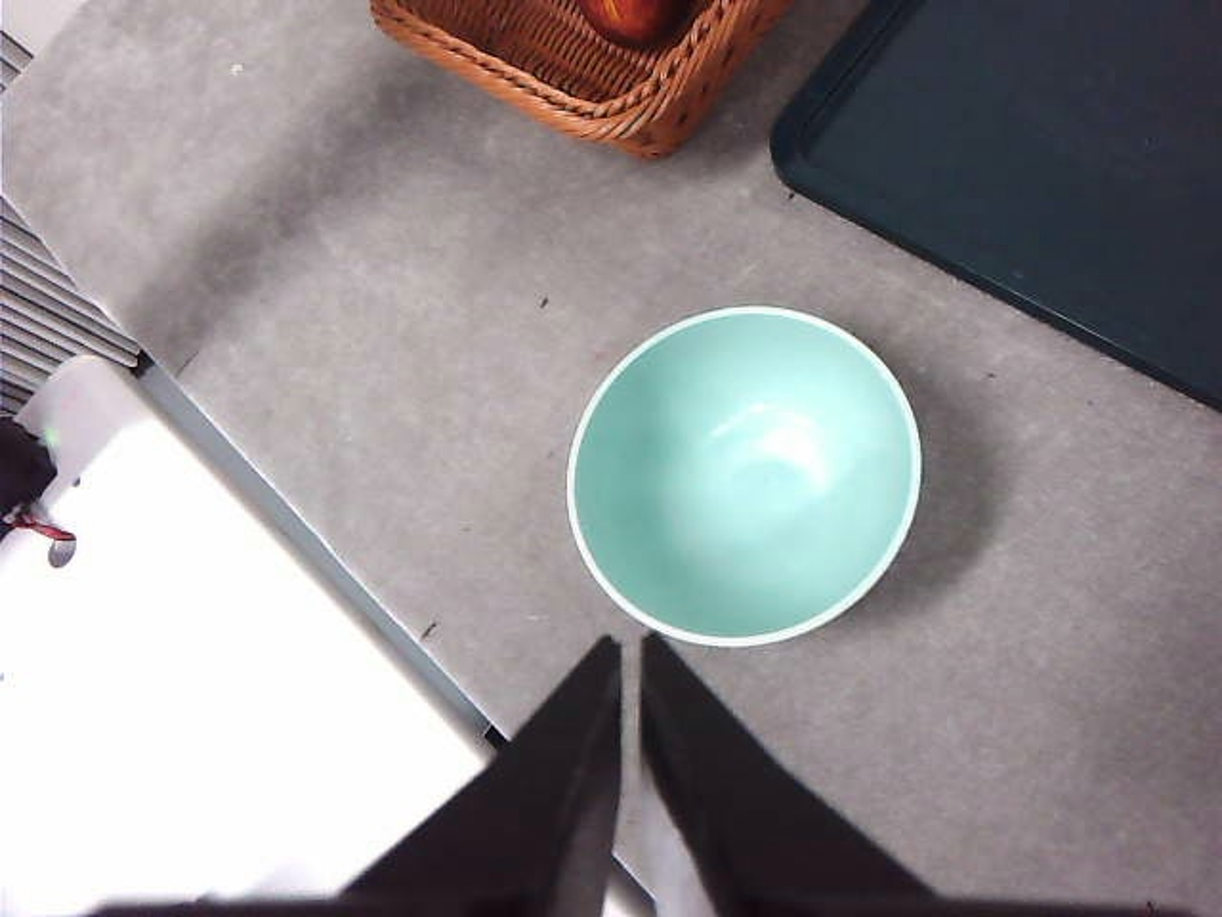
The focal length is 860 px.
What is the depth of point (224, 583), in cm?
41.2
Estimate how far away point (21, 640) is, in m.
0.444
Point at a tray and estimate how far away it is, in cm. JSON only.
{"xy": [1051, 155], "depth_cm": 34.0}
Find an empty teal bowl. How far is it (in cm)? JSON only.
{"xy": [745, 476], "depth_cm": 34.1}
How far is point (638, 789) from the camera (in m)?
0.321
